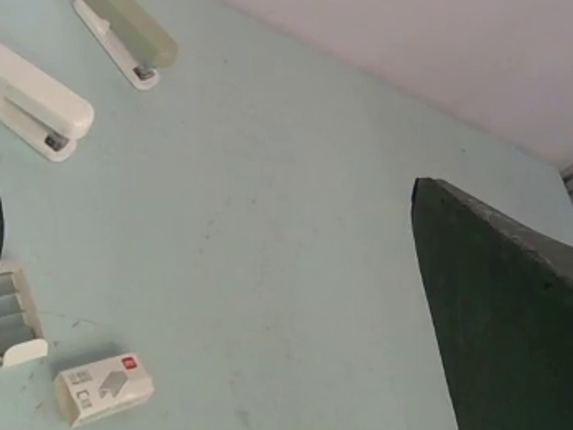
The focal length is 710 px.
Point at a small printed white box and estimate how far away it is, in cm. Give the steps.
Position in the image: (99, 387)
Endpoints: (60, 402), (147, 373)
Span in pixels = √((147 - 60)² + (402 - 373)²) = 92 px
True span ≈ 5.6 cm
Distance from the camera = focal length × true span / span in pixels = 710 × 5.6 / 92 = 43.2 cm
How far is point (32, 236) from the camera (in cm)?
47.9
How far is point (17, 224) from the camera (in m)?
0.478
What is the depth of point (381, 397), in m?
0.581
